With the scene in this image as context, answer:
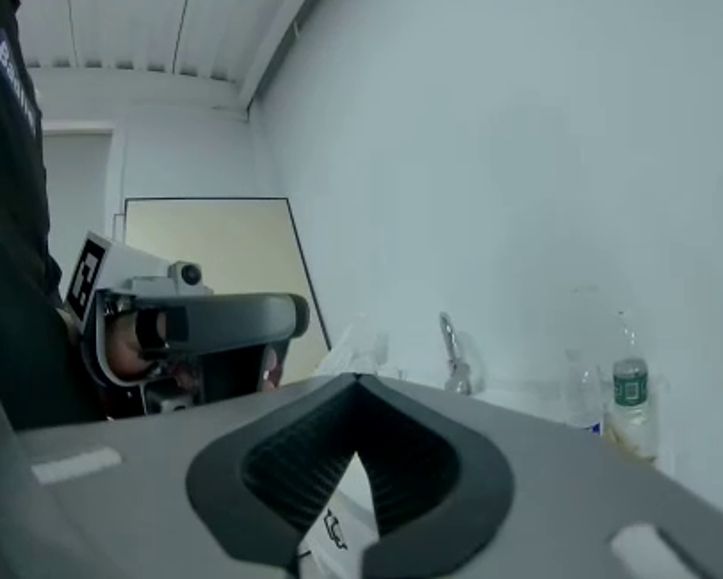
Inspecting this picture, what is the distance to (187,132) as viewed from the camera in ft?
4.89

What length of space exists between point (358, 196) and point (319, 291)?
22.05 inches

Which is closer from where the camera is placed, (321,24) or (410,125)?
(410,125)

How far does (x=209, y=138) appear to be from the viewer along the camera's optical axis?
1.57 m

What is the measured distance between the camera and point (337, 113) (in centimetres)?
104.0

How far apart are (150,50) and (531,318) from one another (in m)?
2.51

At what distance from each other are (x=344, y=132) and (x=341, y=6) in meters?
0.70

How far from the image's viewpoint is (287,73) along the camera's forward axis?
4.385 ft

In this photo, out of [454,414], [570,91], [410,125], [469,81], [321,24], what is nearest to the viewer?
[454,414]

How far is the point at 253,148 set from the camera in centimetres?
174.0

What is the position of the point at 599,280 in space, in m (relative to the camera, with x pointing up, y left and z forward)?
(0.001, -0.512, 0.469)

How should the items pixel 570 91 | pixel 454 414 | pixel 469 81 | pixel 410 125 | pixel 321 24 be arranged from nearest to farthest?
pixel 454 414 → pixel 570 91 → pixel 469 81 → pixel 410 125 → pixel 321 24

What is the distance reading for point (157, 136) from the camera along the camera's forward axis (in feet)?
4.49

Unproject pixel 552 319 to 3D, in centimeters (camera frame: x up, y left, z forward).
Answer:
(-8.6, -45.5, 56.7)

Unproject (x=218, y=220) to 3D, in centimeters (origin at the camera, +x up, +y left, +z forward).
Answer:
(34.5, 75.6, 128.2)

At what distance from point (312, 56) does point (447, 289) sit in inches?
54.79

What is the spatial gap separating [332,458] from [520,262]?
660 mm

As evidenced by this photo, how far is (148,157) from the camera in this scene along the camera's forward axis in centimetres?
133.4

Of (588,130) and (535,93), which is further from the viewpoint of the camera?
(535,93)

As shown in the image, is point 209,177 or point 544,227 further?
point 209,177

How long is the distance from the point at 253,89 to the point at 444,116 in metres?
1.69

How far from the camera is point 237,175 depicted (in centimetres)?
164.4

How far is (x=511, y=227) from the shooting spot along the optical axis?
1.974 ft
